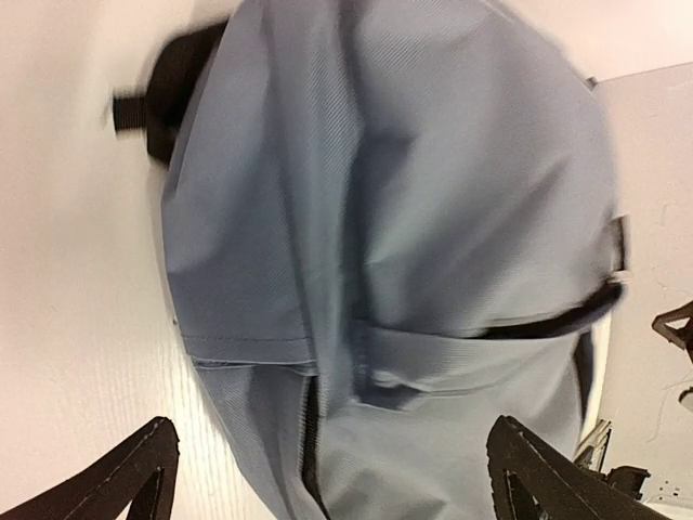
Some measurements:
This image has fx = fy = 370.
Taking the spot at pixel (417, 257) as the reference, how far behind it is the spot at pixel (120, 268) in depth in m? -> 0.02 m
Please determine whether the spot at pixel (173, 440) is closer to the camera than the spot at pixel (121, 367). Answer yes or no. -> yes
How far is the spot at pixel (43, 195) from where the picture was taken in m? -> 0.15 m
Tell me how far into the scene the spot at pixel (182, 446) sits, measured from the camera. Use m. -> 0.19 m
